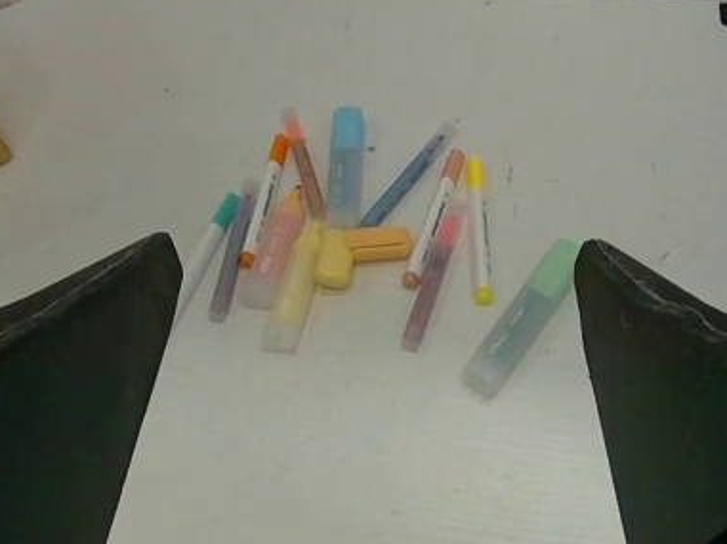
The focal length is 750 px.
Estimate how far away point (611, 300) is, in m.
0.127
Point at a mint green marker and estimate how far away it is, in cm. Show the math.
Pixel: (548, 285)
Opposite edges: (474, 390), (577, 242)
Apparent span = √((577 - 474)² + (390 - 242)²) = 180 px
Physical span ≈ 11.7 cm
Distance from the camera = focal length × physical span / apparent span = 750 × 11.7 / 180 = 48.8 cm
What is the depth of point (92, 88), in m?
0.677
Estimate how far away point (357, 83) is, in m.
0.645
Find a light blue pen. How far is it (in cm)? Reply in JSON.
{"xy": [437, 142], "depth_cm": 58.6}
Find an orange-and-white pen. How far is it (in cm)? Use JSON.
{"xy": [277, 161], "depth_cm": 58.5}
